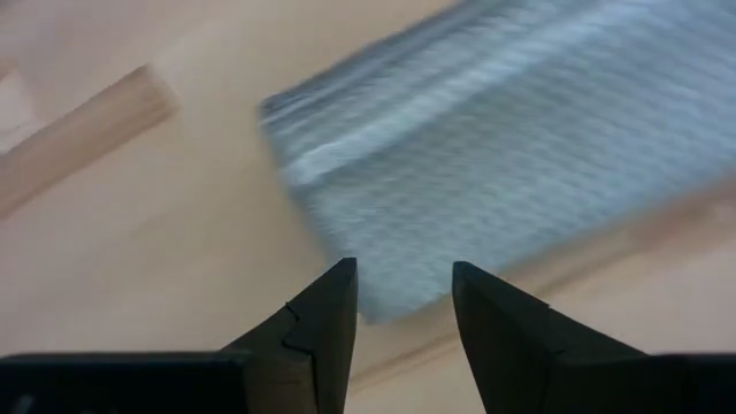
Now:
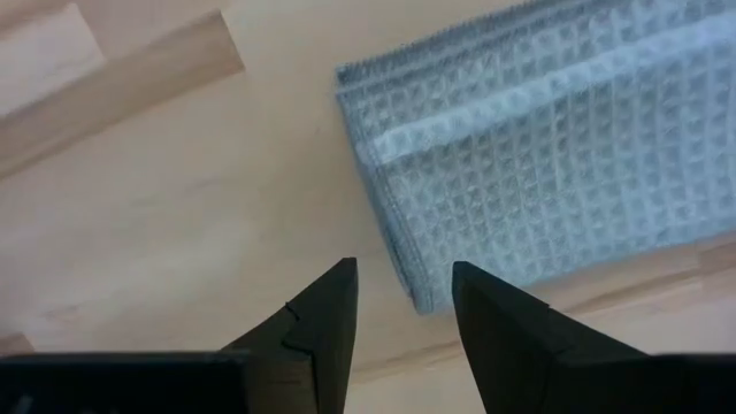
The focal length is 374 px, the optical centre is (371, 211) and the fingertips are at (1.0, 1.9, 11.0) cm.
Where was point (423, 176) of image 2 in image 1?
[346, 190]
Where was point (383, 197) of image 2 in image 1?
[311, 214]
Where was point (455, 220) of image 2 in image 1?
[386, 228]
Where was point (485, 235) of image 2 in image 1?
[420, 238]
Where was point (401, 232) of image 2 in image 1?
[337, 250]
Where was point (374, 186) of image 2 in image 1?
[303, 207]
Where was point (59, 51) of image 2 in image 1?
out of view
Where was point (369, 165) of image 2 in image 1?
[296, 186]
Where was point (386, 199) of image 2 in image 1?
[314, 216]
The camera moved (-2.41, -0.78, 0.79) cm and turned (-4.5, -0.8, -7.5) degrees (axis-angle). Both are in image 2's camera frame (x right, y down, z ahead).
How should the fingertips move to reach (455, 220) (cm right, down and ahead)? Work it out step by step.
Same point in image 1: (386, 228)
Lens distortion: small
Without the rotation = (386, 228) rotated by (4.5, 0.8, 7.5) degrees = (391, 201)
Parallax in x = 391 - 455 = -64 px
Pixels from centre = 391 - 371 = 20 px
Depth = (focal length · move right - pixels from centre · move ahead) / parallax = (374 · (-2.41) - 20 · 0.79) / (-64) = (-901.34 - 15.8) / (-64) = -917.14 / (-64) = 14.3 cm
Right of the camera = (x - centre x) · depth / focal length = (455 - 371) · 14.3 / 374 = 3.2 cm
Down from the camera = (y - centre y) · depth / focal length = (220 - 211) · 14.3 / 374 = 0.3 cm
Offset = (right, down, depth) - fingertips = (3.2, 0.3, 14.3) - (1.0, 1.9, 11.0) = (2.2, -1.6, 3.3) cm
Would the fingertips close on that exact spot? no
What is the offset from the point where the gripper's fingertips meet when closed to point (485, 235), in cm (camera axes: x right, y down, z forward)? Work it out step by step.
Same point in image 1: (420, 238)
Lens distortion: small
Without the rotation = (420, 238) rotated by (4.5, 0.8, 7.5) degrees = (423, 215)
Parallax in x = 423 - 485 = -62 px
Pixels from centre = 423 - 371 = 52 px
Depth = (focal length · move right - pixels from centre · move ahead) / parallax = (374 · (-2.41) - 52 · 0.79) / (-62) = (-901.34 - 41.08) / (-62) = -942.42 / (-62) = 15.2 cm
Right of the camera = (x - centre x) · depth / focal length = (485 - 371) · 15.2 / 374 = 4.6 cm
Down from the camera = (y - centre y) · depth / focal length = (235 - 211) · 15.2 / 374 = 1.0 cm
Offset = (right, down, depth) - fingertips = (4.6, 1.0, 15.2) - (1.0, 1.9, 11.0) = (3.6, -0.9, 4.2) cm
Would the fingertips close on that exact spot? no
